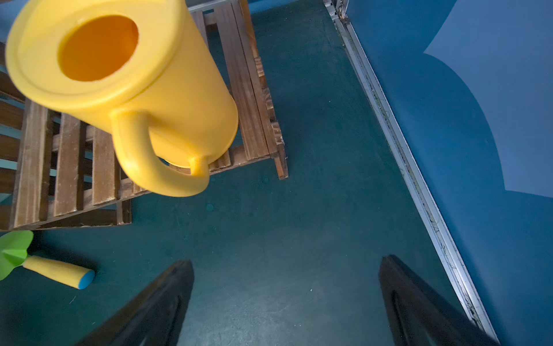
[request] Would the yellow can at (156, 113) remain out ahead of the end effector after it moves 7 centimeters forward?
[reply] No.
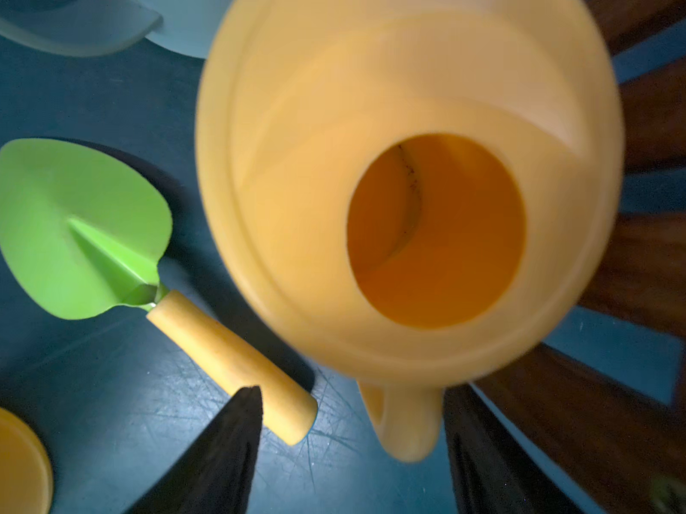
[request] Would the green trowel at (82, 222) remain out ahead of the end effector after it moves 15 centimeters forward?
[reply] No.
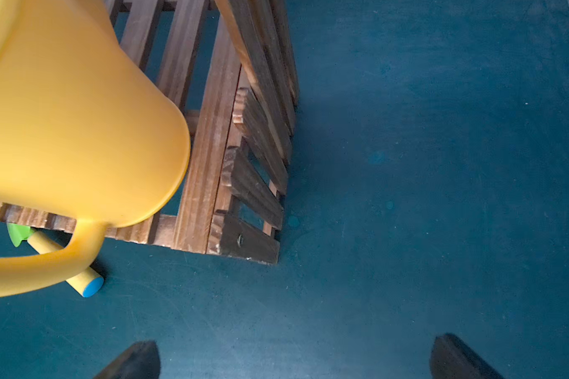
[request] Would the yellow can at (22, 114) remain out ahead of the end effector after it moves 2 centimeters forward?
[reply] Yes.
